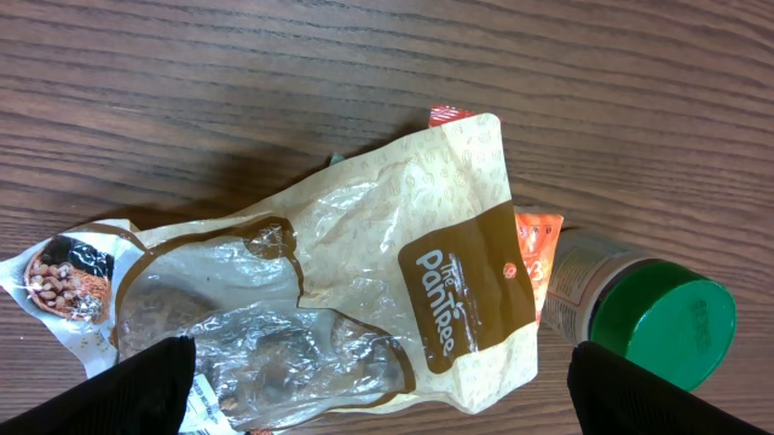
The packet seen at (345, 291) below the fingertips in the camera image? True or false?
false
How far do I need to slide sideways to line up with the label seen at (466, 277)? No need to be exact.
4 cm right
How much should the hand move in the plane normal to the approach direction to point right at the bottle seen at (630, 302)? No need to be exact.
12 cm right; 4 cm down
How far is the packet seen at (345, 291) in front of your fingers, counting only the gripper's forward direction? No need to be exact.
around 7 cm
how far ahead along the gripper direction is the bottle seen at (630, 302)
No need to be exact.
around 8 cm
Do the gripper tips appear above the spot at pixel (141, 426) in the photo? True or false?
true
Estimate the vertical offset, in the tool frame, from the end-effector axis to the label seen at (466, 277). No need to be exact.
3 cm down
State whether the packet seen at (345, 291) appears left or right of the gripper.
left
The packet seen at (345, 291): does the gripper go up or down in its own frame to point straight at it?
down
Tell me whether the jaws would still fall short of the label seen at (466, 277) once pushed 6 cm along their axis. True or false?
true
